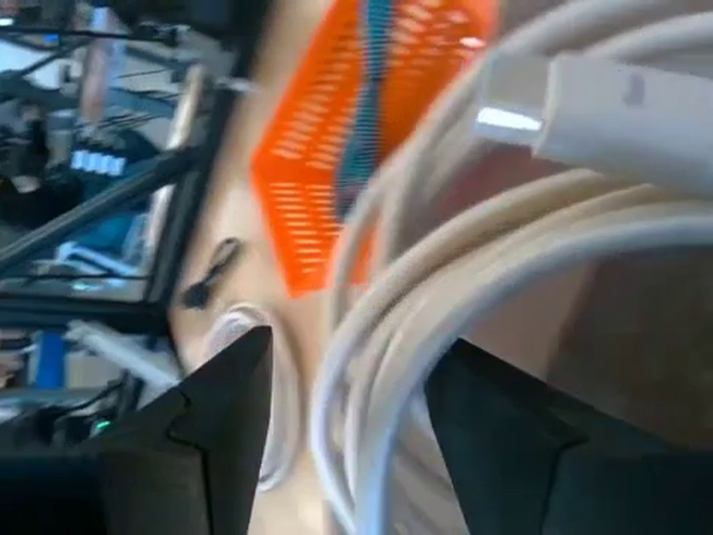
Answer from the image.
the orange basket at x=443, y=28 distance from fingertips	16 cm.
